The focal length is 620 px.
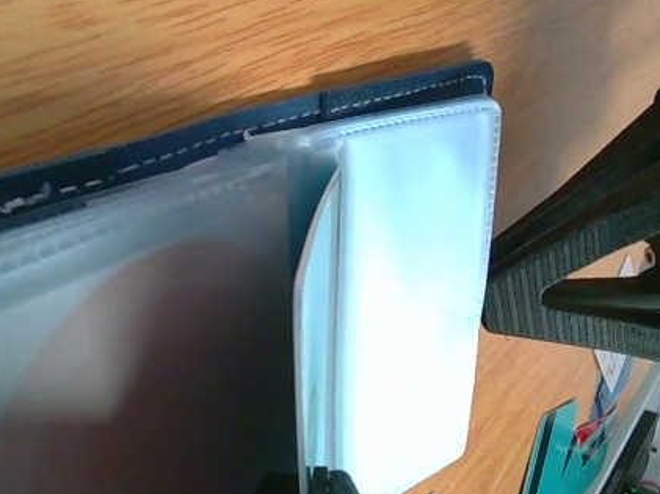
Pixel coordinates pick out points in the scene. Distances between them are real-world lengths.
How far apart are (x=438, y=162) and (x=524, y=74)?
0.060 metres

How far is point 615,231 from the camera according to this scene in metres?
0.143

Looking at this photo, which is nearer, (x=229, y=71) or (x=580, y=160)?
(x=229, y=71)

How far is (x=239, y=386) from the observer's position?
0.348 feet

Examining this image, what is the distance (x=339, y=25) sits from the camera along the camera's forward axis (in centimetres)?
10.8

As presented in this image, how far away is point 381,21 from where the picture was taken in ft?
0.383

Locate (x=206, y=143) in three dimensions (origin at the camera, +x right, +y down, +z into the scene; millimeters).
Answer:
(-18, -15, 90)

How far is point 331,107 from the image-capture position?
10.9 cm

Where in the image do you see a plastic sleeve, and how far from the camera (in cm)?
(413, 276), 13.4 cm

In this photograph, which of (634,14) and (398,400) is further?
(634,14)

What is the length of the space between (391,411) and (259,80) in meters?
0.083

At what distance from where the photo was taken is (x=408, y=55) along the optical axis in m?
0.126

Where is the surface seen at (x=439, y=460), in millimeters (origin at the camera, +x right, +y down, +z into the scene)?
(30, 59, 166)

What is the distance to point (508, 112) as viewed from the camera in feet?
0.557

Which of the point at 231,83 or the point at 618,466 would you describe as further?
the point at 618,466

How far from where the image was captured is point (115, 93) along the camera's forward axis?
0.077 metres

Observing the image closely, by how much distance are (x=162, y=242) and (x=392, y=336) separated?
65 millimetres

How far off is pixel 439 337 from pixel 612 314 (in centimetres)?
4.5
